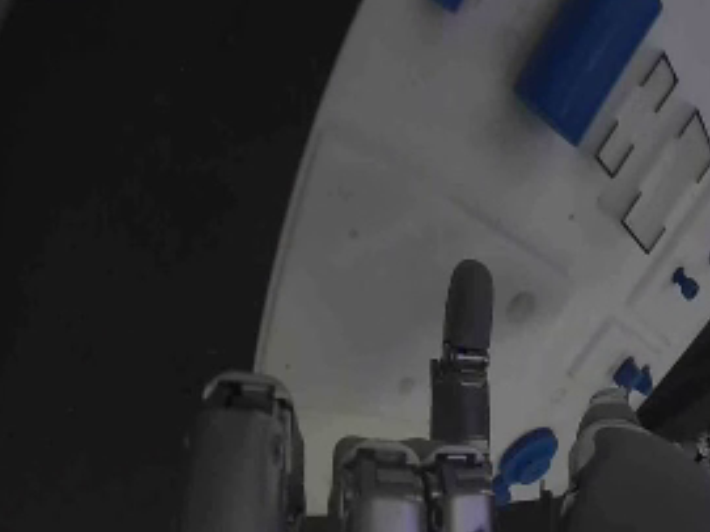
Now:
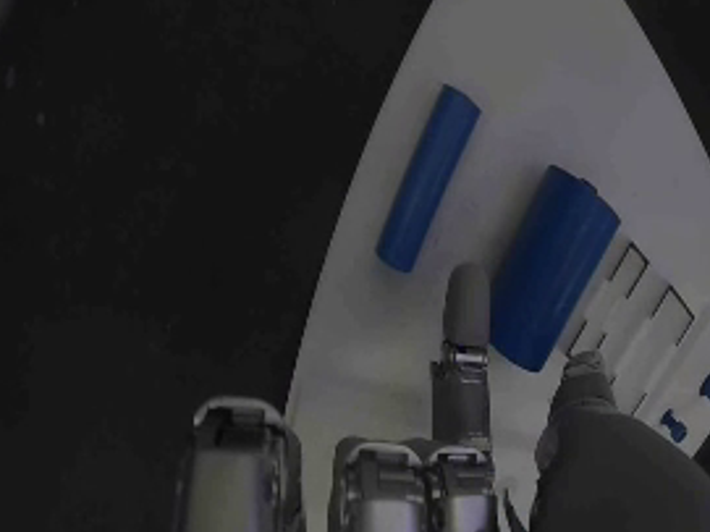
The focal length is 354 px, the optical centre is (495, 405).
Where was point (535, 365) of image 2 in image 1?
[575, 128]
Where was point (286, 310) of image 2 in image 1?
[313, 43]
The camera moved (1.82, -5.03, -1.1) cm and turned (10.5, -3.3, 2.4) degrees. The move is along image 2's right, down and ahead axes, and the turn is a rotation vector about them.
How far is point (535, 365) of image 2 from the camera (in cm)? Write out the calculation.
Same point in image 1: (575, 128)
Lens distortion: too large to triangulate
Depth ≈ 14.0 cm
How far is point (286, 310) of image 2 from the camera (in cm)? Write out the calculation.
Same point in image 1: (313, 43)
Lens distortion: too large to triangulate
Depth ≈ 11.8 cm
